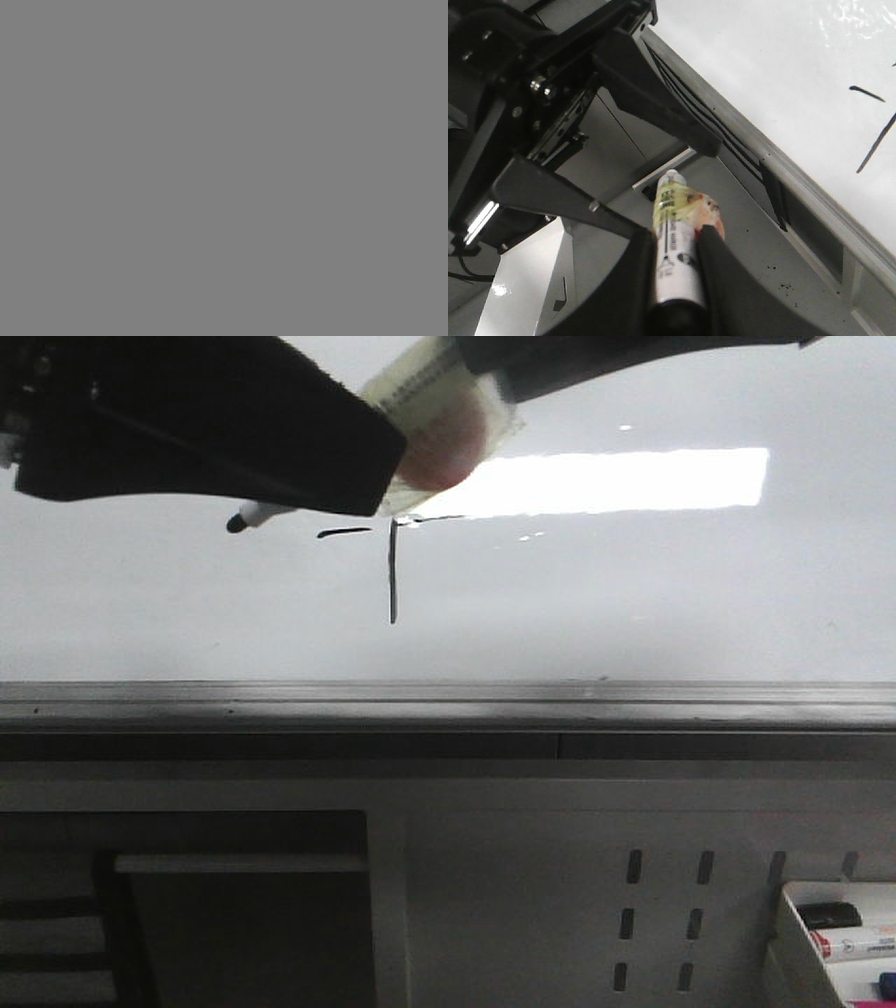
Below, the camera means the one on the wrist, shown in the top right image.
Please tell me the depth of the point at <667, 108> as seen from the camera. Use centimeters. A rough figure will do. About 18 centimeters from the camera.
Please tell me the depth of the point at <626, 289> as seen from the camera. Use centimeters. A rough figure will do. About 8 centimeters from the camera.
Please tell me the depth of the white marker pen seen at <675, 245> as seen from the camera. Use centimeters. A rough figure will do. About 10 centimeters from the camera.
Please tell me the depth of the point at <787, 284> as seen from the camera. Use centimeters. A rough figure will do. About 106 centimeters from the camera.
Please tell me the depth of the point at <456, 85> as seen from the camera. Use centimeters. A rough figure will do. About 16 centimeters from the camera.
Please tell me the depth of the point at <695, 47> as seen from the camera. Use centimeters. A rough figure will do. About 39 centimeters from the camera.
